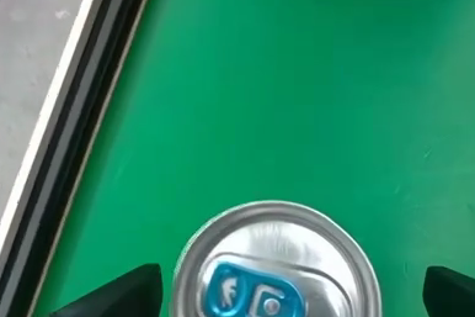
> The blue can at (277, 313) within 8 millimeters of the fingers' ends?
Nope.
